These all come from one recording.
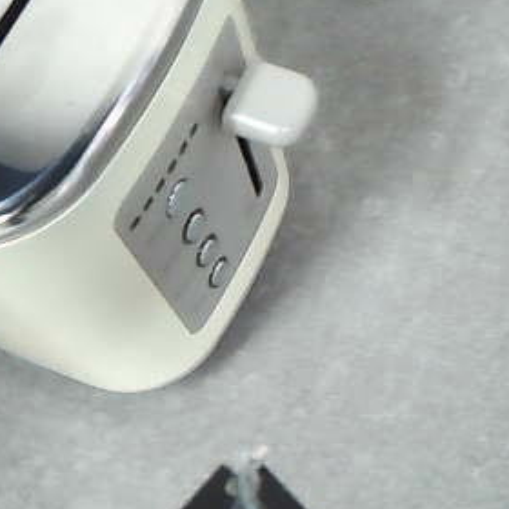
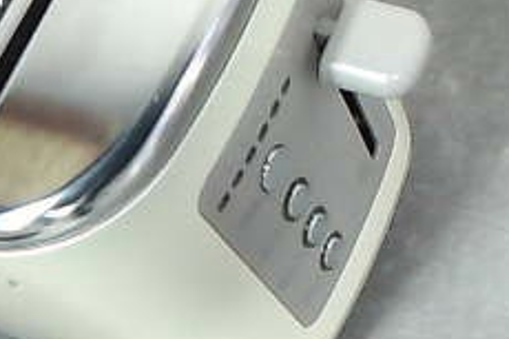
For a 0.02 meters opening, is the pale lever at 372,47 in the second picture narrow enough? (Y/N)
N
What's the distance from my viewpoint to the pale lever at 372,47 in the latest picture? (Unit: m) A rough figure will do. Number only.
0.28
